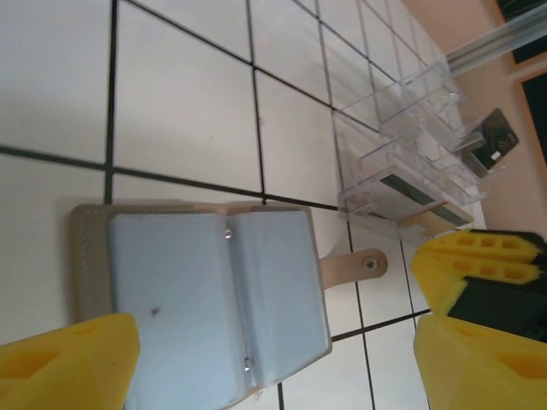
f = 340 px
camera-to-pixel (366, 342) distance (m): 0.271
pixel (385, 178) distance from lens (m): 0.264
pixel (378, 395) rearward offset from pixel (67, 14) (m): 0.108
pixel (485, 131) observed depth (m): 0.320
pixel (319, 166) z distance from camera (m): 0.280
